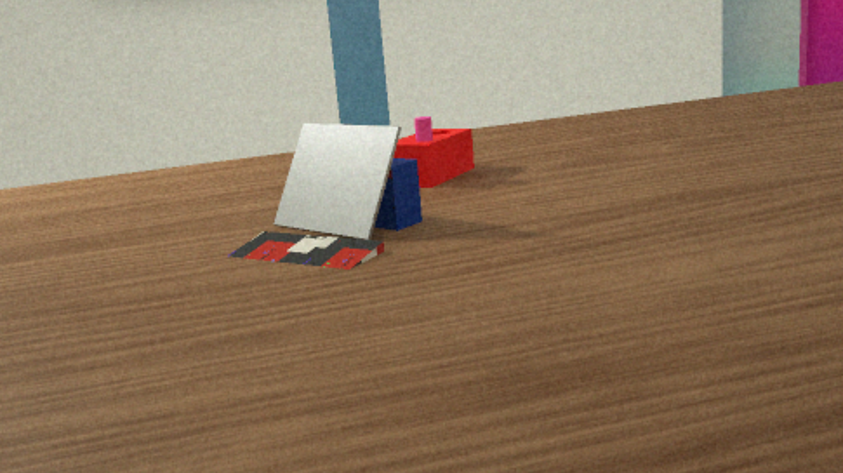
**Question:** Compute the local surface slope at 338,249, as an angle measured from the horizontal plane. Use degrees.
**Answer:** 10 deg

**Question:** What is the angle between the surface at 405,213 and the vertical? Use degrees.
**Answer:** 0 deg

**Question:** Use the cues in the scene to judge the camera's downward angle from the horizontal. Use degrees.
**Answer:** 15 deg

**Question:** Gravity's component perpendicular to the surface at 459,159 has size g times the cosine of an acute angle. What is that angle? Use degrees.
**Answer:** 90 deg

